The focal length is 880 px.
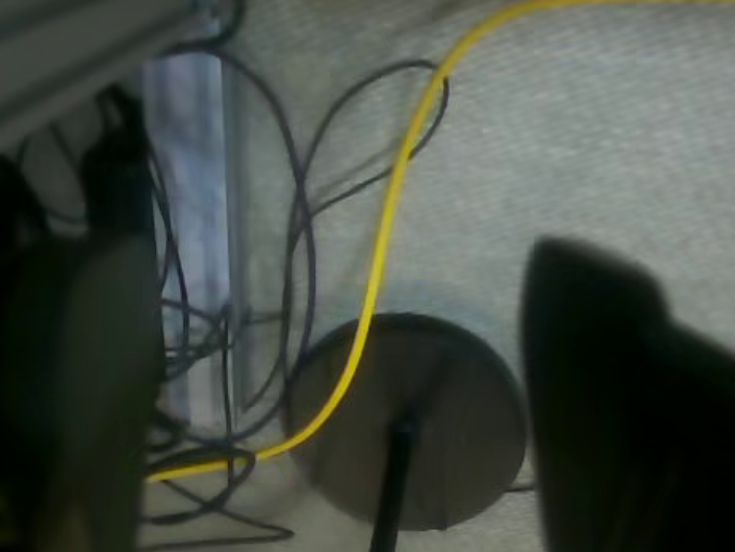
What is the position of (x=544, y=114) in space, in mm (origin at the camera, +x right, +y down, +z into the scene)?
(111, -101, 567)

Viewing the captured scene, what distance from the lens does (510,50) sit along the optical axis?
1.818 feet

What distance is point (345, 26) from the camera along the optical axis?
1.842 feet

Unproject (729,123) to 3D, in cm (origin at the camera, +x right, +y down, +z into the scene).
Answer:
(22.0, -9.1, 55.1)

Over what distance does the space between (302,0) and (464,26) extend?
102 millimetres

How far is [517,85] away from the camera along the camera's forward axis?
1.842 feet

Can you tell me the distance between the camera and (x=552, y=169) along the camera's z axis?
22.83 inches

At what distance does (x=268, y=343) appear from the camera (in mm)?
645

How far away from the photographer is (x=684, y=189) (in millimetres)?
571

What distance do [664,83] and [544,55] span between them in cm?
7.4

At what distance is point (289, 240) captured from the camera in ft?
2.02

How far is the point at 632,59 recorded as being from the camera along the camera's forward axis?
0.55 meters

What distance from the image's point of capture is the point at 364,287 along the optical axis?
0.63m

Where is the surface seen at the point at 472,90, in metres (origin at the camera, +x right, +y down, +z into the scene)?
(0.066, -0.116, 0.566)
